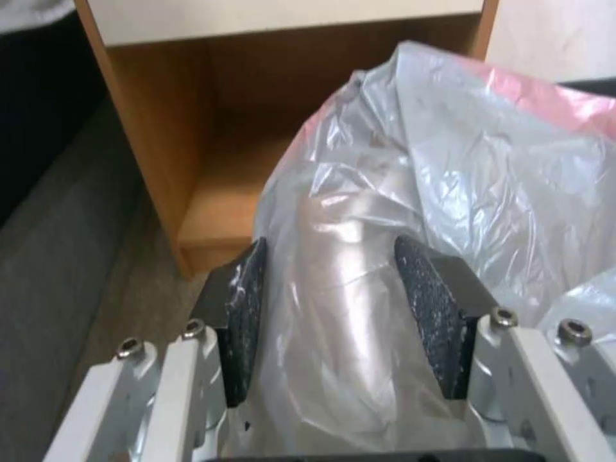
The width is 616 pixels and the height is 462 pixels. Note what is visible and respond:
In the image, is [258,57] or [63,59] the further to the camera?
[258,57]

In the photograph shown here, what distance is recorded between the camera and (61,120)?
14.24 inches

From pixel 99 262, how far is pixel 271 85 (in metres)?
0.391

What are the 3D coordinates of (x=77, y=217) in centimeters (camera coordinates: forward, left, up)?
(41.8, 31.0, 1.9)

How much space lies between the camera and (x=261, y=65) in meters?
0.607

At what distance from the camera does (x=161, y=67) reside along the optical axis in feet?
1.349

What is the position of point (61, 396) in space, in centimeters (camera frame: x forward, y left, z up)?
(38.4, 30.6, -14.9)

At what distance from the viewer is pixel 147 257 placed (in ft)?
1.681

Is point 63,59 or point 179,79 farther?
point 179,79

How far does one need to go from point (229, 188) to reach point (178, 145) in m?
0.093

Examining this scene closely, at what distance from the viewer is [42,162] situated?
1.126ft

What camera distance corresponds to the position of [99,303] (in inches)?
18.17

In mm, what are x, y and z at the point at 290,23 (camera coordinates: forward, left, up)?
(297, 15, 154)

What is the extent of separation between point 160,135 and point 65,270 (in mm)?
177

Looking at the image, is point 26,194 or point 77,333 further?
point 77,333

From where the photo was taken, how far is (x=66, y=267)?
1.305ft

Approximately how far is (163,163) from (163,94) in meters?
0.070

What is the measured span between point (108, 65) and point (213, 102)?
306mm

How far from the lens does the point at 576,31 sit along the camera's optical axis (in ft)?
2.012

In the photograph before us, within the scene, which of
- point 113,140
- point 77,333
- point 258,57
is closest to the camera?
point 77,333

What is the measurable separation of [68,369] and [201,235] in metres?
0.209

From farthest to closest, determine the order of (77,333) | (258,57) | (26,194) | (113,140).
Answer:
(258,57)
(113,140)
(77,333)
(26,194)

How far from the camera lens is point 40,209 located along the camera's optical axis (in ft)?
1.174
